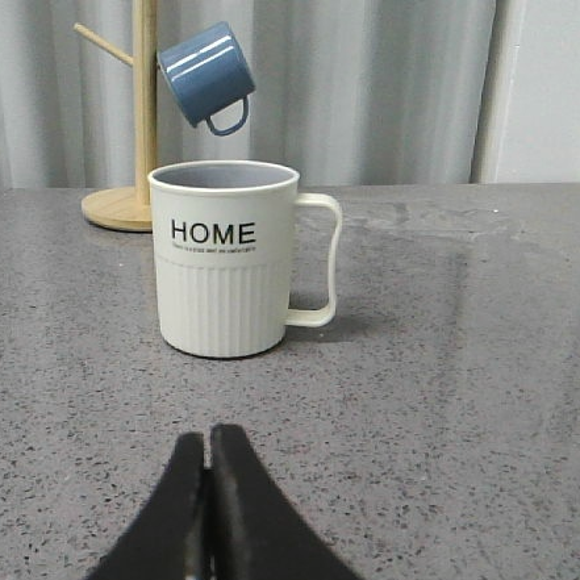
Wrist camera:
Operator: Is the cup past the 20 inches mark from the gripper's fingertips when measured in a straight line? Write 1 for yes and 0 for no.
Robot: 0
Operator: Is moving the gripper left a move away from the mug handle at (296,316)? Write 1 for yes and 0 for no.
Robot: 1
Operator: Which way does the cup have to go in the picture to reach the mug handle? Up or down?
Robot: down
